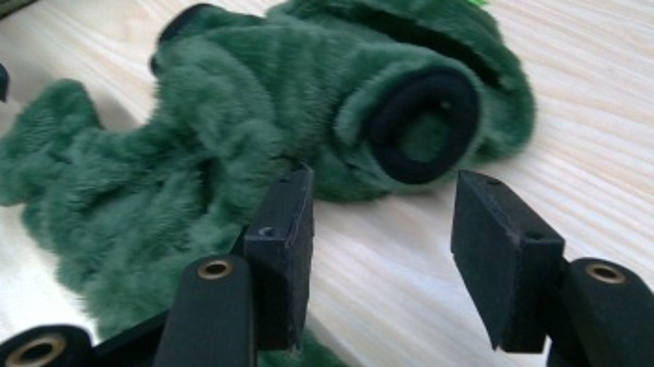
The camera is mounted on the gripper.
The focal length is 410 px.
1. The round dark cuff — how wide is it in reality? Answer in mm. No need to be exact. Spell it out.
Forty-six millimetres.
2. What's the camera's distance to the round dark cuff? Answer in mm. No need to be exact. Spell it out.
One hundred sixty-three millimetres.
